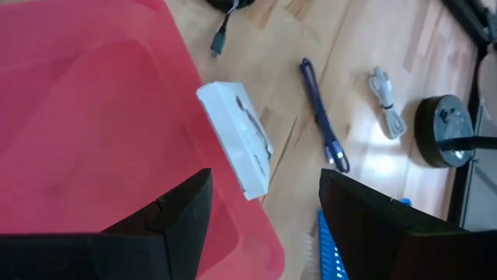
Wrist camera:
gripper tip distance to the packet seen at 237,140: 67 millimeters.
